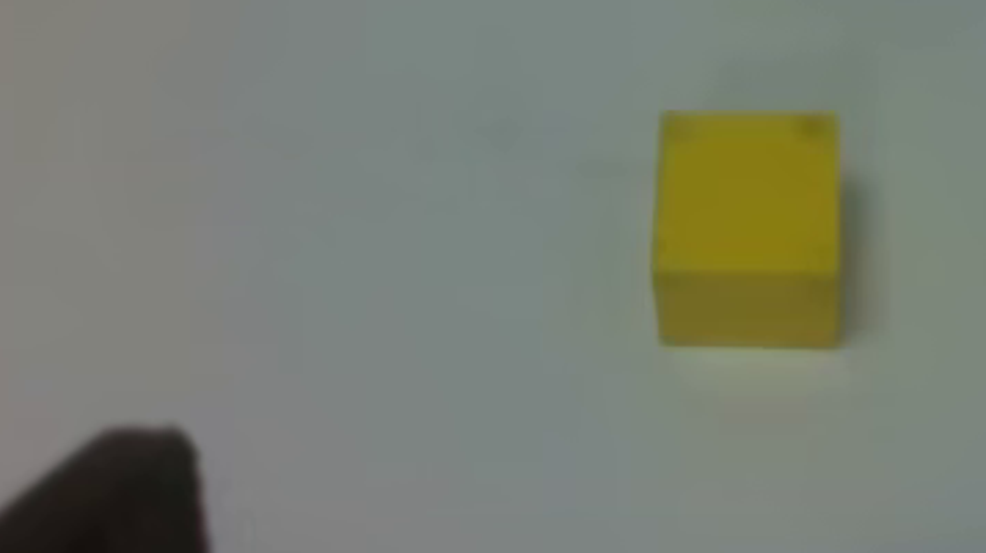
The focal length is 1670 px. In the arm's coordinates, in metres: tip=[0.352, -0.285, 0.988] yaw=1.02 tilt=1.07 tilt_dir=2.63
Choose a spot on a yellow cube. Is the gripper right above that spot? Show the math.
Yellow cube: at (747, 237)
Spot straight below the gripper: below the picture
Offset right in the picture ≈ -0.002 m
Offset up in the picture ≈ 0.139 m
Picture right, in the arm's axes = (cos(yaw), sin(yaw)) = (cos(1.02), sin(1.02)) = (0.523, 0.852)
Picture up, in the arm's axes = (-sin(yaw), cos(yaw)) = (-0.852, 0.523)
Move = offset right * picture right + offset up * picture up = -0.002 * (0.523, 0.852) + 0.139 * (-0.852, 0.523) = (-0.119, 0.071) m
New position = tip + move = (0.352, -0.285) + (-0.119, 0.071) = (0.233, -0.214) m
Distance to move = sqrt((-0.119)^2 + 0.071^2) = 0.139 m
Lined up (within 0.02 m)? 0.139 >= 0.02, so no
